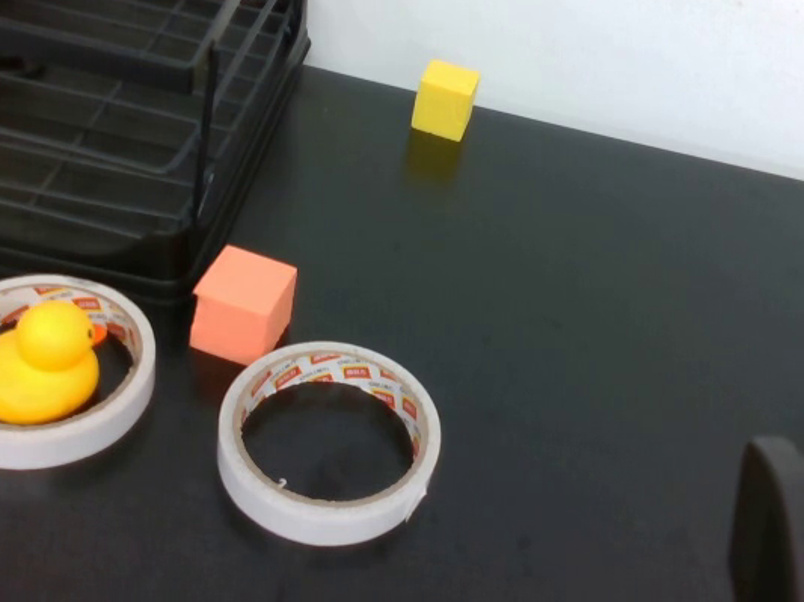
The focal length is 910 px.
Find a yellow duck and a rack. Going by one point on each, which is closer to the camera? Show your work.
Yellow duck: pixel (33, 374), depth: about 37.7 cm
Rack: pixel (124, 95), depth: about 56.0 cm
Compare the depths: 37.7 < 56.0
Answer: yellow duck
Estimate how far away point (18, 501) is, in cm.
36.2
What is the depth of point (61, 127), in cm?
52.4
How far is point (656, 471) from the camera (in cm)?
44.6
